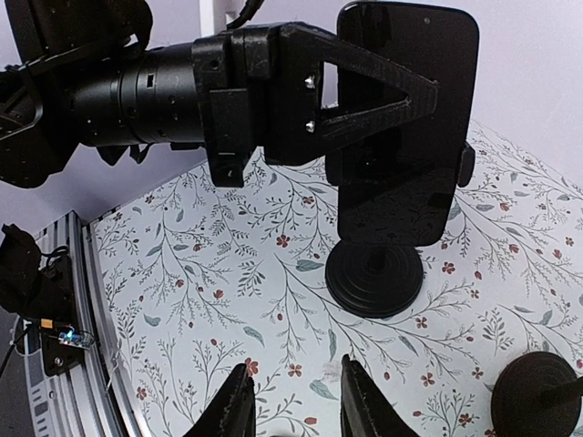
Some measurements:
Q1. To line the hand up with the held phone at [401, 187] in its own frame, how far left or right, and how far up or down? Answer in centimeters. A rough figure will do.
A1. Right 6 centimeters, then up 3 centimeters

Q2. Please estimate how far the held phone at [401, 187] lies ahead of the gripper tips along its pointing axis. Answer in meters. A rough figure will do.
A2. 0.10 meters

